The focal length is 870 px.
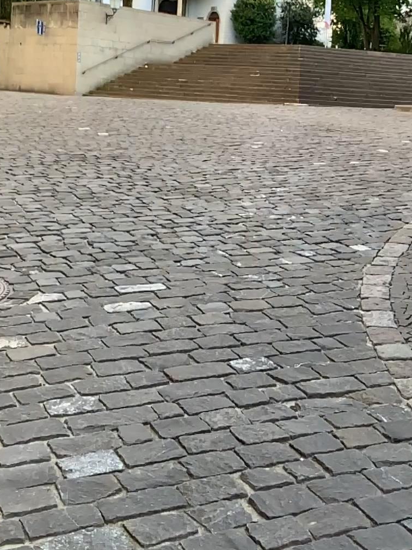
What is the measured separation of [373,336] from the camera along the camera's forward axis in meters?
4.08

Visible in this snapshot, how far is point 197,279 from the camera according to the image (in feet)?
15.8

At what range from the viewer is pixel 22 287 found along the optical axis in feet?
14.7

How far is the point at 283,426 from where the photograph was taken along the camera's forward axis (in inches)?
123

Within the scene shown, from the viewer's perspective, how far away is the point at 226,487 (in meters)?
2.70

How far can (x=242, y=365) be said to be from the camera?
367 cm

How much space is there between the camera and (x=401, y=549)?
2441mm

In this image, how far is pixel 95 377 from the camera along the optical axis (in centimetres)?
345
